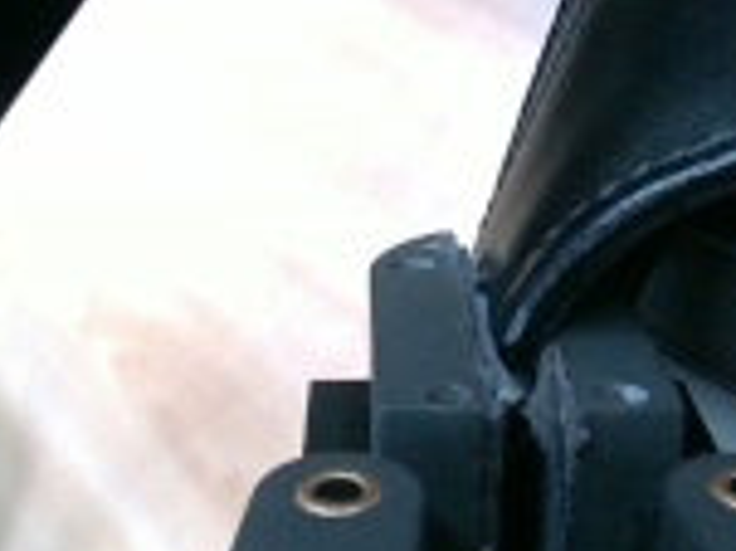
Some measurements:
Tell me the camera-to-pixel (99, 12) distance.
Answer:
21.7 inches.
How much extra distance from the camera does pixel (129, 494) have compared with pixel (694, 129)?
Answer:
13.3 inches.
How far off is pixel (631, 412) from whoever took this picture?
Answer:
3.2 inches.
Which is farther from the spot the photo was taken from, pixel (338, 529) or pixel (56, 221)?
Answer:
Pixel (56, 221).
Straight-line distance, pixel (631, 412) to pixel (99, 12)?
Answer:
20.4 inches.
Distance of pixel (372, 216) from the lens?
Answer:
16.0 inches.
